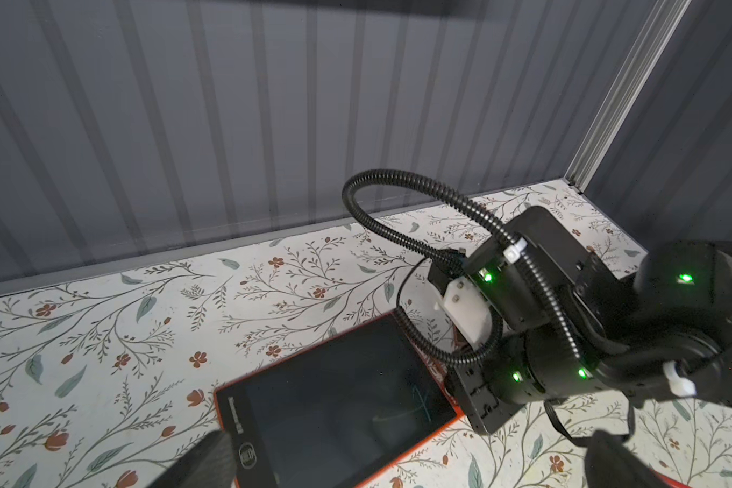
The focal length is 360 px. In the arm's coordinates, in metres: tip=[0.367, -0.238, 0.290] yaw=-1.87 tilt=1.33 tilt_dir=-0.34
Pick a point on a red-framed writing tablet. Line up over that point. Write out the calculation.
Red-framed writing tablet: at (337, 424)
Spot straight below the gripper: below the picture
Error right in the picture ≈ -0.027 m
Error up in the picture ≈ 0.121 m
Picture right, in the arm's axes = (cos(yaw), sin(yaw)) = (cos(-1.87), sin(-1.87)) = (-0.295, -0.956)
Picture up, in the arm's axes = (-sin(yaw), cos(yaw)) = (0.956, -0.295)
Move = error right × picture right + error up × picture up = -0.027 × (-0.295, -0.956) + 0.121 × (0.956, -0.295) = (0.124, -0.010) m
New position = tip + move = (0.367, -0.238) + (0.124, -0.010) = (0.491, -0.248) m
Distance to move = √(0.124² + (-0.010)²) = 0.124 m
Lined up already (within 0.02 m)? 0.124 ≥ 0.02, so no
